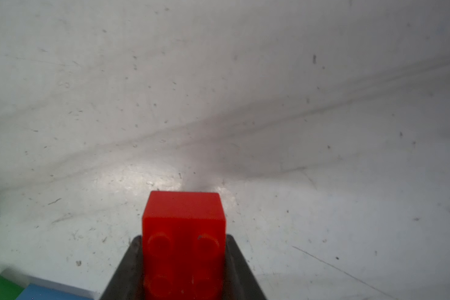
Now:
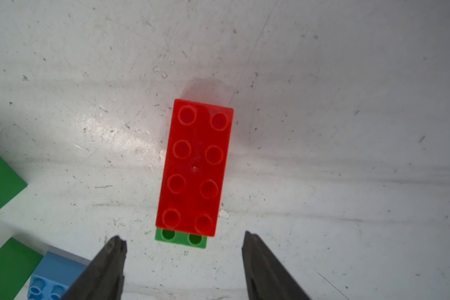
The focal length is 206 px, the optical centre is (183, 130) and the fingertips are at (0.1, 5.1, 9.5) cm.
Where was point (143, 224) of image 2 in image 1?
[98, 232]
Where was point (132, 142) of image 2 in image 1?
[64, 152]
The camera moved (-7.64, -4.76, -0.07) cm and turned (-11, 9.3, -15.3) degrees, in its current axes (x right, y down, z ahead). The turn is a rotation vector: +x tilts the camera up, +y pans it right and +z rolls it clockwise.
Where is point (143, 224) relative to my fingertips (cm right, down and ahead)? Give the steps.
In image 1: (98, 232)
Lens distortion: small
Without the rotation = (98, 232) rotated by (11, -9.3, 15.3) degrees = (43, 163)
Parallax in x = 43 − 143 = -100 px
Pixels from centre = 43 − 183 = -140 px
Depth = (focal length × move right − pixels from centre × move ahead) ÷ parallax = (206 × (-7.64) − (-140) × (-0.07)) ÷ (-100) = (-1573.84 − 9.8) ÷ (-100) = -1583.64 ÷ (-100) = 15.8 cm
Right of the camera ≈ -3.1 cm
Down from the camera ≈ 6.7 cm
Offset = (right, down, depth) − fingertips = (-3.1, 6.7, 15.8) − (0.1, 5.1, 9.5) = (-3.2, 1.6, 6.3) cm
If I closed now, would that point be between the fingertips? no
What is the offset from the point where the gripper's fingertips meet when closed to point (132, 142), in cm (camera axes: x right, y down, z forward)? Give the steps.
In image 1: (64, 152)
Lens distortion: small
Without the rotation = (64, 152) rotated by (11, -9.3, 15.3) degrees = (16, 71)
Parallax in x = 16 − 132 = -116 px
Pixels from centre = 16 − 183 = -167 px
Depth = (focal length × move right − pixels from centre × move ahead) ÷ parallax = (206 × (-7.64) − (-167) × (-0.07)) ÷ (-116) = (-1573.84 − 11.69) ÷ (-116) = -1585.53 ÷ (-116) = 13.7 cm
Right of the camera = (x − centre x) × depth ÷ focal length = (132 − 183) × 13.7 ÷ 206 = -3.4 cm
Down from the camera = (y − centre y) × depth ÷ focal length = (142 − 130) × 13.7 ÷ 206 = 0.8 cm
Offset = (right, down, depth) − fingertips = (-3.4, 0.8, 13.7) − (0.1, 5.1, 9.5) = (-3.5, -4.3, 4.2) cm
If I closed now, would that point be between the fingertips? no
